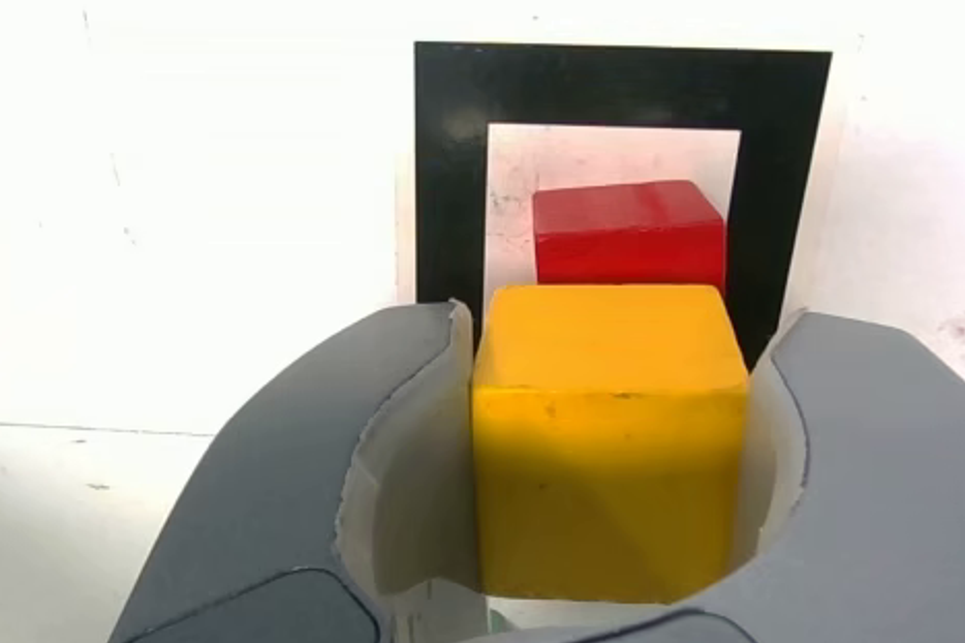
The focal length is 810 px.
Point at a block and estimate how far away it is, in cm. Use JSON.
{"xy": [612, 234], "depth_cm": 16.7}
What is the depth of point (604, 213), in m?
0.178
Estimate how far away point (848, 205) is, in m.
0.201
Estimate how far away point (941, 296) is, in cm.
21.0
